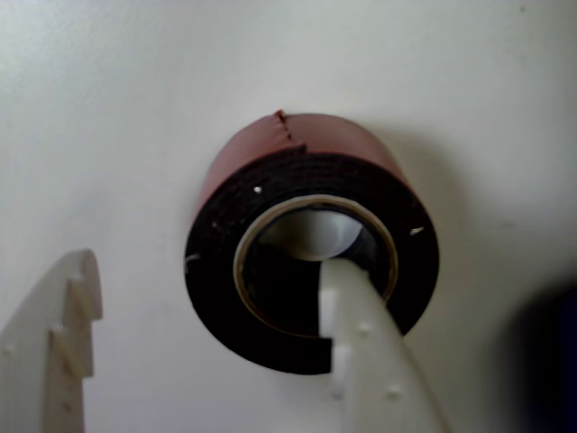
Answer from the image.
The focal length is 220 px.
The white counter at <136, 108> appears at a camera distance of 0.128 m.
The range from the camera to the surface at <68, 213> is 0.130 m.
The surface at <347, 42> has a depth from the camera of 0.121 m.
